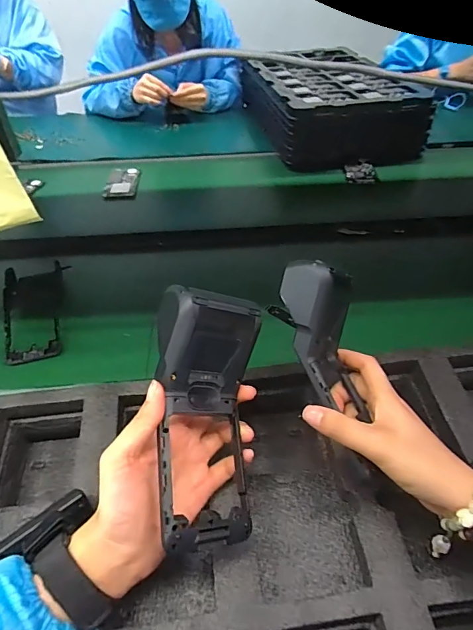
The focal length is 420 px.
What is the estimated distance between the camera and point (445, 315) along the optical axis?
2.164 feet

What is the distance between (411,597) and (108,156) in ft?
3.415

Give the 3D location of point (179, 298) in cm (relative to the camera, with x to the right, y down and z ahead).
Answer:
(-4.1, -1.2, 30.0)

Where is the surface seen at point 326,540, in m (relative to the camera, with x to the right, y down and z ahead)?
(0.075, 0.190, 0.351)

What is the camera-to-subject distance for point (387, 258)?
74.5cm

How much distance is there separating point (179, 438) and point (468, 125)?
4.104ft

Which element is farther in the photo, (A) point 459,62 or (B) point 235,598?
(A) point 459,62

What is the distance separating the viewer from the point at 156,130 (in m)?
1.123

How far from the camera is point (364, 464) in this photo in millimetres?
315

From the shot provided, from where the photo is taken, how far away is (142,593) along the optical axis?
1.077 ft

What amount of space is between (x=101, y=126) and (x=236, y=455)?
1.101 meters

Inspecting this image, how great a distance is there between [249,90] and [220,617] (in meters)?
1.286

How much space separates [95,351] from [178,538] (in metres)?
0.404

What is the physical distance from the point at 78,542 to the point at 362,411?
0.821ft

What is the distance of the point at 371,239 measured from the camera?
754 millimetres

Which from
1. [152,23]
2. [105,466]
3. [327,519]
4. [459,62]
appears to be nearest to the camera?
[105,466]

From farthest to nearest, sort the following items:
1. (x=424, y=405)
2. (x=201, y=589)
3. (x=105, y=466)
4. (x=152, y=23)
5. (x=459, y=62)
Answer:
(x=459, y=62), (x=152, y=23), (x=424, y=405), (x=201, y=589), (x=105, y=466)

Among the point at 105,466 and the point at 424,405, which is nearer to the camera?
the point at 105,466

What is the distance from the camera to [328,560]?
1.115ft

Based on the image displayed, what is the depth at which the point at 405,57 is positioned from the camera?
1.246 metres

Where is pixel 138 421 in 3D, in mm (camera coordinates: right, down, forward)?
(-68, 74, 292)

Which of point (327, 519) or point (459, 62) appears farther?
point (459, 62)

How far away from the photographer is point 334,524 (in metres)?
0.359
